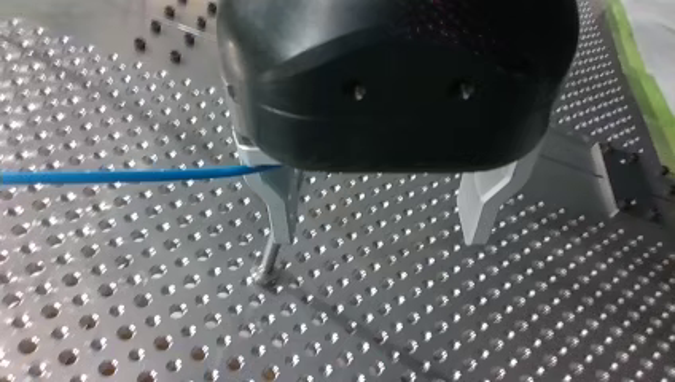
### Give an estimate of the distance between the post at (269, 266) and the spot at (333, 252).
My estimate is 5.4 centimetres.

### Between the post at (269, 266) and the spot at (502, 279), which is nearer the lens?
I'd say the post at (269, 266).

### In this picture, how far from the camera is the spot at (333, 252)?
It's 32.9 centimetres away.

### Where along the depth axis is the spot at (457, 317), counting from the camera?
About 32.2 centimetres from the camera.

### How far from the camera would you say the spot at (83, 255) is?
Looks like 28.0 centimetres.

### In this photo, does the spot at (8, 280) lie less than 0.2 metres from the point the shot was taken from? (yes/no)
No

